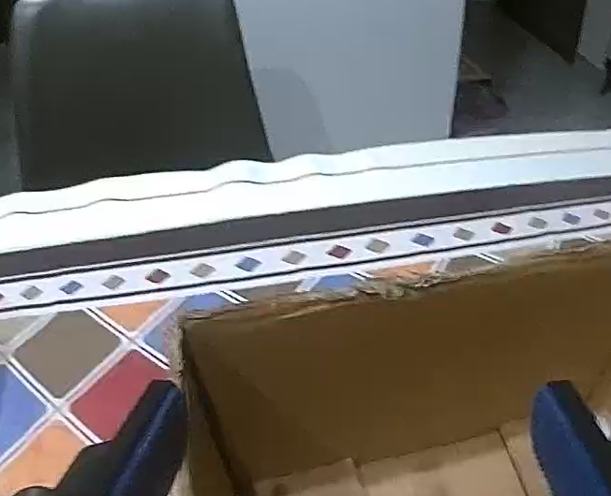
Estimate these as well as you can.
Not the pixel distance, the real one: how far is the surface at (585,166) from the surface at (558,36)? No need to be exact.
about 255 cm
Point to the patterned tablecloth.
(67,351)
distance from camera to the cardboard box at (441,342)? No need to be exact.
about 25 cm
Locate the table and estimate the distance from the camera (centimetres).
(273,248), 47 cm
